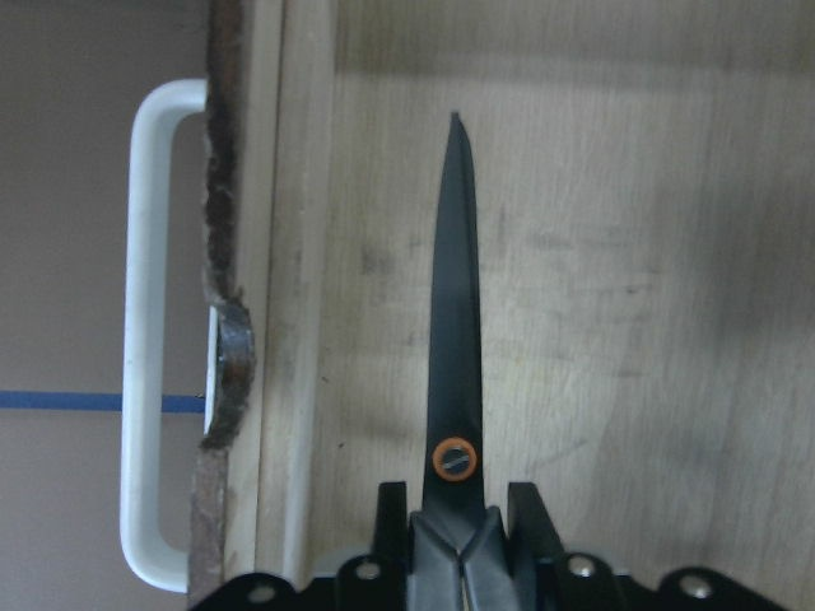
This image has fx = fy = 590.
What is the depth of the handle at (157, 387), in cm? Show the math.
Real size ≈ 16.4 cm
Edge pixels: (150, 584), (169, 82)
Size in the image = √((169 − 150)² + (584 − 82)²) = 502 px
Depth = focal length × real size / size in the image = 590 × 16.4 / 502 = 19.3 cm
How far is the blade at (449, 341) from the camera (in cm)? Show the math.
Real size ≈ 9.9 cm
Edge pixels: (445, 159), (454, 546)
Size in the image = √((454 − 445)² + (546 − 159)²) = 387 px
Depth = focal length × real size / size in the image = 590 × 9.9 / 387 = 15.1 cm
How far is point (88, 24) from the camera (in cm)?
31.2
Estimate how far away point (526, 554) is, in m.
0.13
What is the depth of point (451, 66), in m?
0.21
